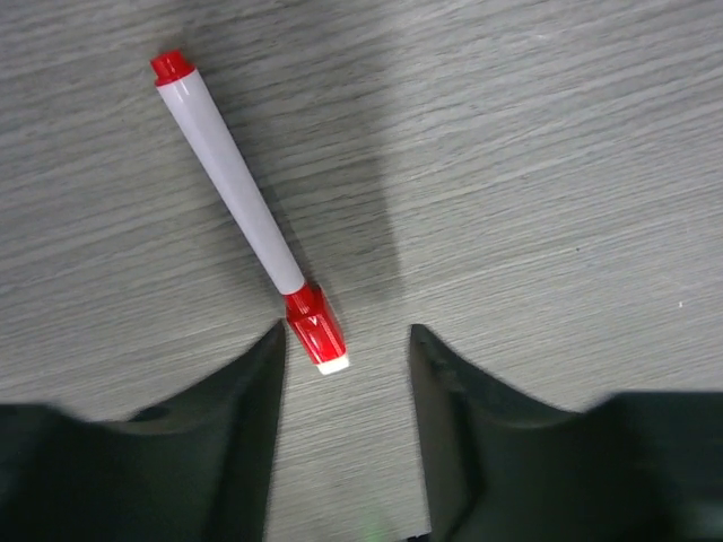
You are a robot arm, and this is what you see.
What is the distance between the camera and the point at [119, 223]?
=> 0.124 m.
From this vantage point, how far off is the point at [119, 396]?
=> 0.168 m.
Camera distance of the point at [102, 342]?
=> 0.150 m.
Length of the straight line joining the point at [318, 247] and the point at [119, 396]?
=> 0.100 m.
